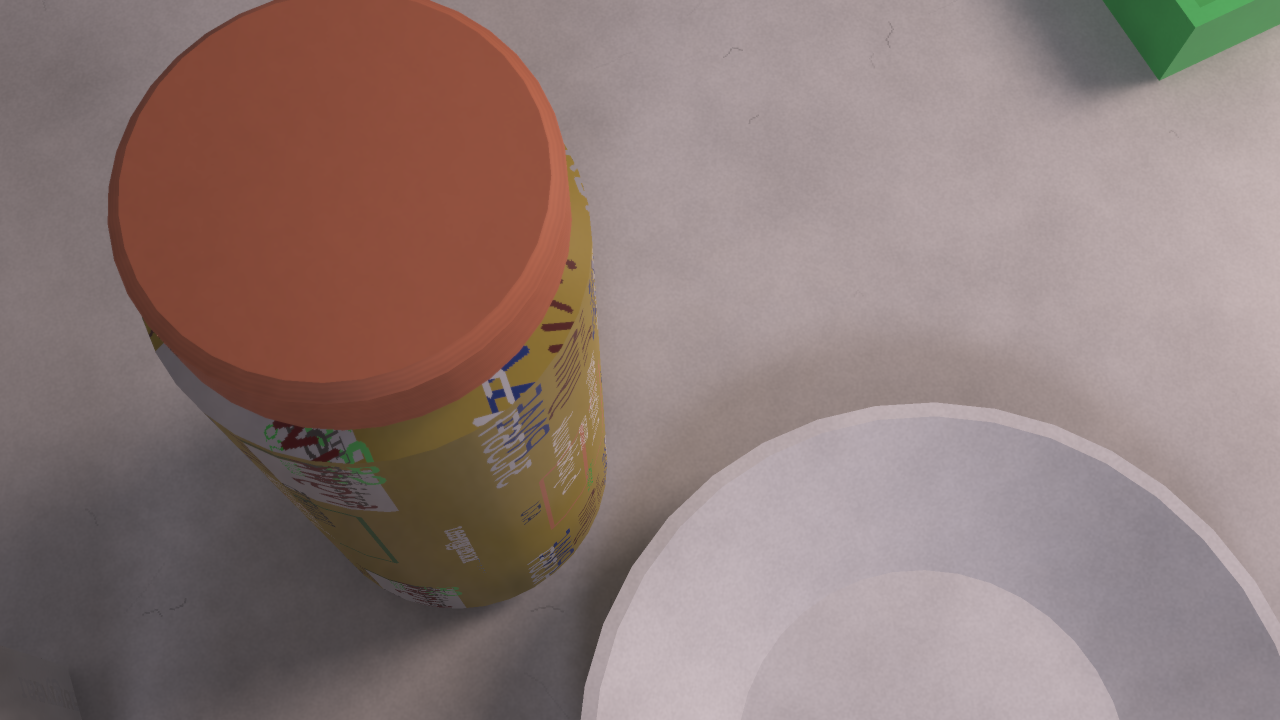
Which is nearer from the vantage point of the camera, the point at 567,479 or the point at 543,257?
the point at 543,257

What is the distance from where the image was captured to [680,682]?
284 millimetres

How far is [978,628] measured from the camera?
0.970 feet

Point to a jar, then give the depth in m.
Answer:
[377,285], 0.170 m

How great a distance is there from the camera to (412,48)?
0.18 meters

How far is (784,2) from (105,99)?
0.17 metres

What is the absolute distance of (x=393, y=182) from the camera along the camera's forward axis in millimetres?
175

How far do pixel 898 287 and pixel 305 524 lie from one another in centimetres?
14.2

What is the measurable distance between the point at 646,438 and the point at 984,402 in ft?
0.25

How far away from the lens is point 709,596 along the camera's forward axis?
0.29m

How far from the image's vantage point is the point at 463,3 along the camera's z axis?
1.144 ft

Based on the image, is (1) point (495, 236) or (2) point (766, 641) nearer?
(1) point (495, 236)

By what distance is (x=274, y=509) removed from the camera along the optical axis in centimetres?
30.7

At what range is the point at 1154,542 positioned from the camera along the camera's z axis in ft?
0.94

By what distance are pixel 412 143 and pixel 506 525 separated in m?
0.08

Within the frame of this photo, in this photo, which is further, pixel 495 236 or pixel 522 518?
pixel 522 518

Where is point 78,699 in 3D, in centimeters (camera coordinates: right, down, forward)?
(-11.6, 7.0, 29.4)

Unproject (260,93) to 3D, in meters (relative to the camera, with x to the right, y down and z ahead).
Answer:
(-0.048, -0.034, 0.179)
